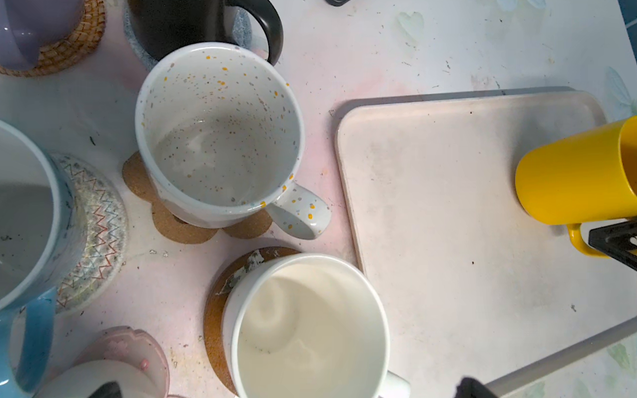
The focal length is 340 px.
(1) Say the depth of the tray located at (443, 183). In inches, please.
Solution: 14.2 in
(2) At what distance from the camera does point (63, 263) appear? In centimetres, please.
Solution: 14.9 cm
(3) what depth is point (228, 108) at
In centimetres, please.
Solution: 24.3 cm
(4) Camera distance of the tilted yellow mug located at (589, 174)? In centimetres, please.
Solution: 32.4 cm
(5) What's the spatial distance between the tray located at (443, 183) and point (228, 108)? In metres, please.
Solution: 0.232 m
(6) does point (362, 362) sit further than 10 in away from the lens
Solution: No
